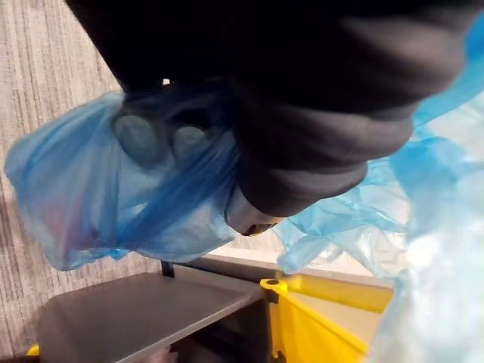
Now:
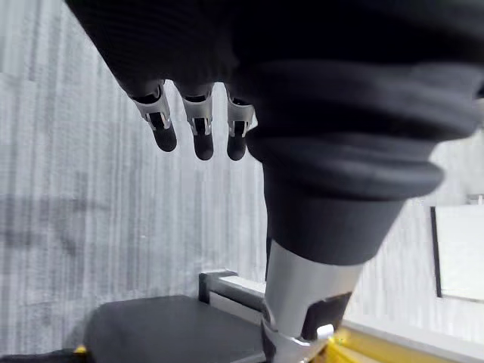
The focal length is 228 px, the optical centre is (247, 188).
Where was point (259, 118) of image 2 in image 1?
on the gripper
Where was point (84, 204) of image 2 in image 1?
out of view
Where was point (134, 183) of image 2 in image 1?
hidden
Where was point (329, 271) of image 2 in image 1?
moved
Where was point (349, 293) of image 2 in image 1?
moved
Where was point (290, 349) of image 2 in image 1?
moved
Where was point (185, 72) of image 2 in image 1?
on the gripper
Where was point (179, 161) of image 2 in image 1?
hidden
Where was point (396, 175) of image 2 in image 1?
moved
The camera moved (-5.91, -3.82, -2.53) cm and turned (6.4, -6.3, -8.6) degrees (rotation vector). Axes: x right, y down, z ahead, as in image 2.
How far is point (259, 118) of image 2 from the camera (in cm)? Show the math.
Same point in image 1: it moves with the camera, so can't triangulate
Depth ≈ 6.6 cm
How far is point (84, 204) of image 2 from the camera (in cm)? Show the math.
Same point in image 1: out of view, so can't triangulate
Depth ≈ 48.7 cm
